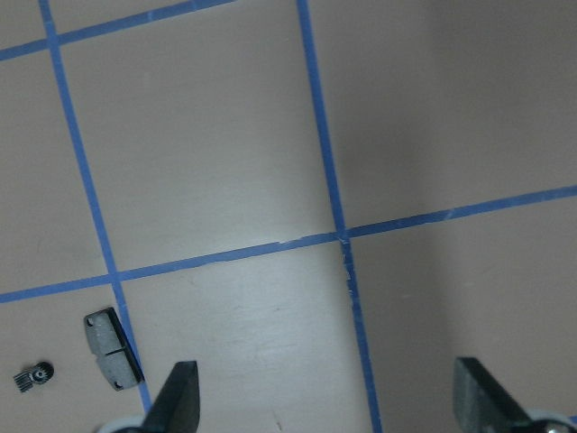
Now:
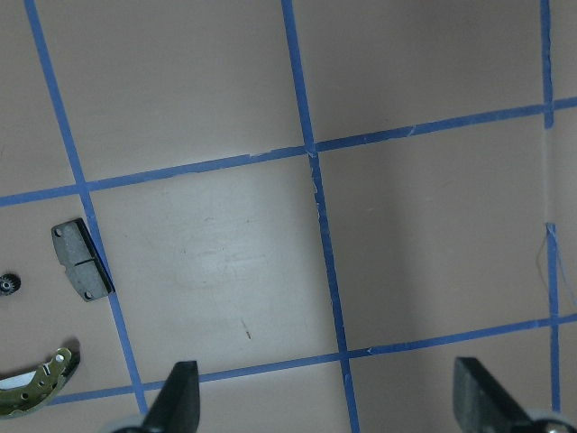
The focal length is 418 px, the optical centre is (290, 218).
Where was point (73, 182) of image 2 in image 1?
[105, 272]
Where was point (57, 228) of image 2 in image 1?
[89, 318]
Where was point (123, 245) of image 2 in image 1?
[153, 334]
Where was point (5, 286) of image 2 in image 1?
[39, 375]
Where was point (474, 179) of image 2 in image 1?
[519, 263]
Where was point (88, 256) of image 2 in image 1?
[119, 346]
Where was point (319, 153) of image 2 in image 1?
[351, 239]
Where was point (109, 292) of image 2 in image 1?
[139, 382]
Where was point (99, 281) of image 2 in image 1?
[129, 371]
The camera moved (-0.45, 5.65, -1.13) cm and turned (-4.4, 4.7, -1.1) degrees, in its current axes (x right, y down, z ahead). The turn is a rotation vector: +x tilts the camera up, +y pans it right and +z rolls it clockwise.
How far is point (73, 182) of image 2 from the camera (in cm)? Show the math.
Match in image 1: (105, 272)
Lens distortion: small
With the camera's turn undone = (105, 272) rotated by (4.4, -4.7, 1.1) degrees = (63, 237)
Shift in y = 237 − 182 = 55 px
Pixels from centre = 237 − 218 = 19 px
Depth = (focal length × move down − pixels from centre × move ahead) / shift = (418 × 5.65 − 19 × (-1.13)) / 55 = (2361.7 − (-21.47)) / 55 = 2383.17 / 55 = 43.3 cm
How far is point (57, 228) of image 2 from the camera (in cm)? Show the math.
Match in image 1: (89, 318)
Lens distortion: small
With the camera's turn undone = (89, 318) rotated by (4.4, -4.7, 1.1) degrees = (47, 284)
Shift in y = 284 − 228 = 56 px
Pixels from centre = 284 − 218 = 66 px
Depth = (focal length × move down − pixels from centre × move ahead) / shift = (418 × 5.65 − 66 × (-1.13)) / 56 = (2361.7 − (-74.58)) / 56 = 2436.28 / 56 = 43.5 cm
